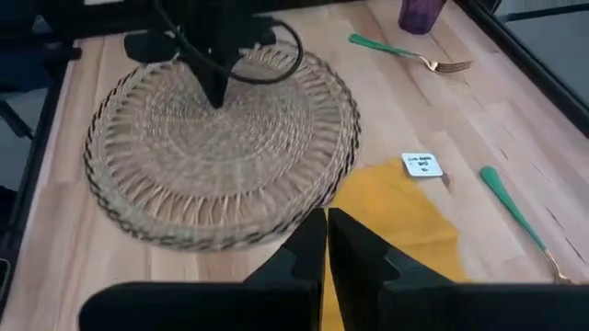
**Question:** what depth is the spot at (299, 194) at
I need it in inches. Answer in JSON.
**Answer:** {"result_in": 14.2}

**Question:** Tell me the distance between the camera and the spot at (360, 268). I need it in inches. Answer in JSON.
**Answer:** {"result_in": 2.6}

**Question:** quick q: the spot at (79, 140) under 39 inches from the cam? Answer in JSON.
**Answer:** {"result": true}

